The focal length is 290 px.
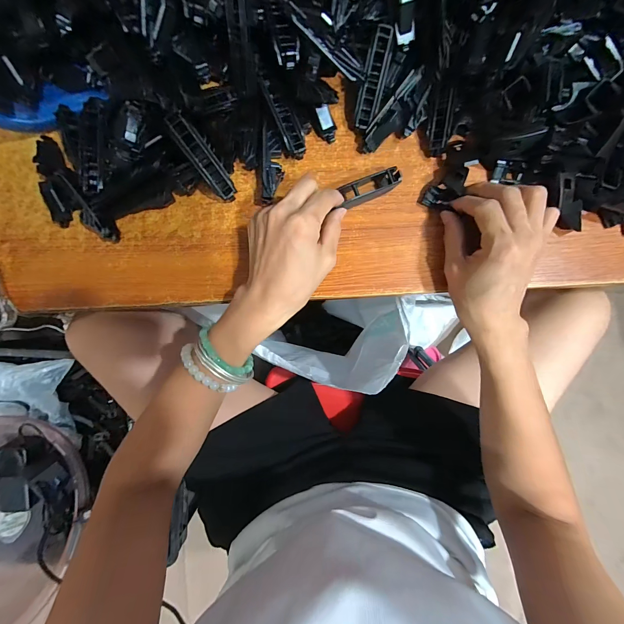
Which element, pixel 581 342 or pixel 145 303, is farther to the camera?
pixel 581 342

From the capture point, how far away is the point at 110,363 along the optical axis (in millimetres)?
308

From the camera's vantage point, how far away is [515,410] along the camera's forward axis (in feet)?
0.831

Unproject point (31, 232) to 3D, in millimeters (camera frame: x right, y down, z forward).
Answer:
(-271, -77, 277)

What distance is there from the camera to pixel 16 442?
56.1 cm

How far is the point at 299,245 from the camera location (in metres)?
0.207

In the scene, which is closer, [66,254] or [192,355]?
[192,355]

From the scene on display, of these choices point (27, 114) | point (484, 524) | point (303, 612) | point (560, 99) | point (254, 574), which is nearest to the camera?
point (303, 612)

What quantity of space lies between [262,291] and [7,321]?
0.251 m

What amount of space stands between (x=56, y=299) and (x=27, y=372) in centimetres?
45.9

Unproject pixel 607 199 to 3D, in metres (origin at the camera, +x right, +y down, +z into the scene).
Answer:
(0.249, -0.095, 0.243)

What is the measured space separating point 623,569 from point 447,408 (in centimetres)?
113.4

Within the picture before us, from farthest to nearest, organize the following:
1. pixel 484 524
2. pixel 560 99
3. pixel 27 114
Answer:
pixel 484 524 → pixel 27 114 → pixel 560 99

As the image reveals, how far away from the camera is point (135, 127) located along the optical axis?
246 mm

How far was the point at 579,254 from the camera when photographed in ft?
0.883

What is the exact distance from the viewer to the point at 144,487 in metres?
0.222

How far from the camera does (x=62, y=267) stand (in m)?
0.276

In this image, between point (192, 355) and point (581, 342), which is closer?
point (192, 355)

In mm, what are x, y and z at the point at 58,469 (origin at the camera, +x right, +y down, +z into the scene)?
(-469, 292, 533)

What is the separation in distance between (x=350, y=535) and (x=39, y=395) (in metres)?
0.674

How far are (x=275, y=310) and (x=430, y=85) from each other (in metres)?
0.236

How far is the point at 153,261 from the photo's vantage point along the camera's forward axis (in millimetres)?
275

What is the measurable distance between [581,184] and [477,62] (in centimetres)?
13.2
